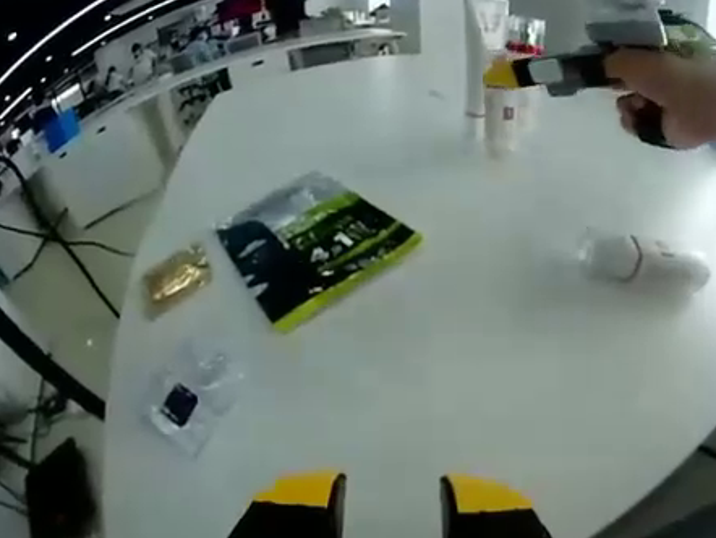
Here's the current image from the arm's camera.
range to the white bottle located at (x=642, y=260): 17.9 cm
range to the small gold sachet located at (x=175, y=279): 25.8 cm
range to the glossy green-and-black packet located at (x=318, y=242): 25.8 cm
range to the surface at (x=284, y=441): 15.3 cm
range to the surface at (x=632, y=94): 18.6 cm
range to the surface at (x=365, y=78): 68.8 cm
